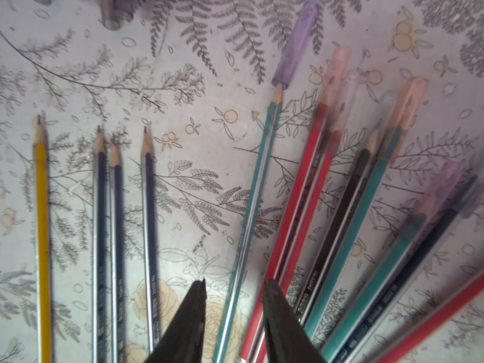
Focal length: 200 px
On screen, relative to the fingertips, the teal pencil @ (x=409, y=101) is higher.
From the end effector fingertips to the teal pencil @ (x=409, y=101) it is 0.134 m.
